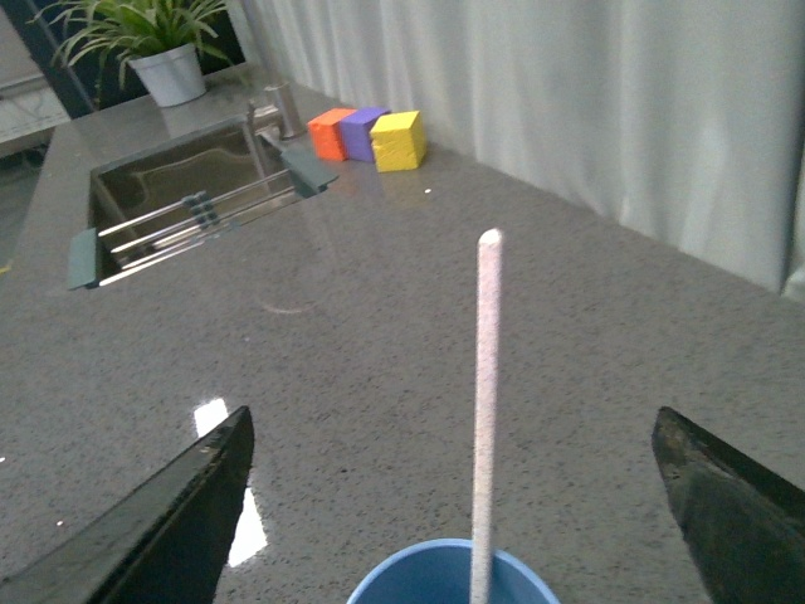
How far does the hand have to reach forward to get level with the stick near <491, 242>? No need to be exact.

about 5 centimeters

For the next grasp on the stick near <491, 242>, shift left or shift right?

right

